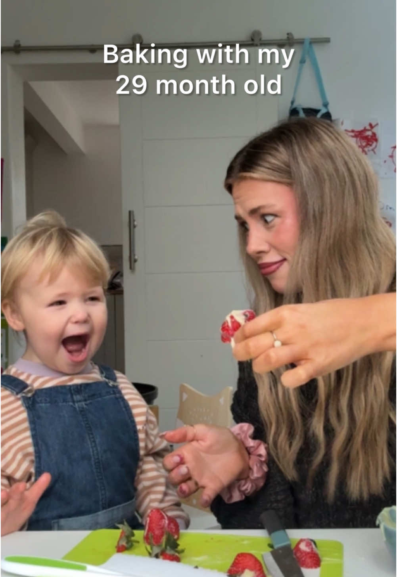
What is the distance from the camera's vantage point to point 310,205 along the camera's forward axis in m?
1.11

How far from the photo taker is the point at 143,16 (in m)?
3.39

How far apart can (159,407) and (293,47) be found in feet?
6.03

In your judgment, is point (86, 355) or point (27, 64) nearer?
point (86, 355)

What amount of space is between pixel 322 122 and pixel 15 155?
259cm

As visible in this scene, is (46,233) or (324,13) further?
(324,13)

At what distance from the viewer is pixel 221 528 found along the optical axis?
1152 millimetres

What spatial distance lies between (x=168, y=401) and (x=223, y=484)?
2.33 meters

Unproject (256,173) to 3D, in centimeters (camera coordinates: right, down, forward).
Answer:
(9, -18, 113)

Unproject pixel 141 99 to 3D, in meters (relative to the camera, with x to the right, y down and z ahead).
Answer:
(-0.28, -0.92, 3.40)

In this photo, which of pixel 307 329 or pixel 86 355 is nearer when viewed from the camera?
pixel 307 329

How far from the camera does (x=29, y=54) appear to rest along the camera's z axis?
11.1ft

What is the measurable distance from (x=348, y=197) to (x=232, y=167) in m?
0.21

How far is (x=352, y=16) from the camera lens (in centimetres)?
337

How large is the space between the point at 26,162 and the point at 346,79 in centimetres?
365

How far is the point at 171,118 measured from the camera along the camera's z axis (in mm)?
3402

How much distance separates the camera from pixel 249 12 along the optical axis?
11.1 feet

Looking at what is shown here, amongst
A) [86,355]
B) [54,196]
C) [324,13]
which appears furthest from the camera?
[54,196]

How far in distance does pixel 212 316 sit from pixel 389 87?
1384mm

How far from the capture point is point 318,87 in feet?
11.0

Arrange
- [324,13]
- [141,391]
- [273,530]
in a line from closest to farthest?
1. [273,530]
2. [141,391]
3. [324,13]

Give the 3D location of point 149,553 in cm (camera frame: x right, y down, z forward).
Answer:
(-5, 29, 77)

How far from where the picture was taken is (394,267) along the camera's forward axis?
1.11m
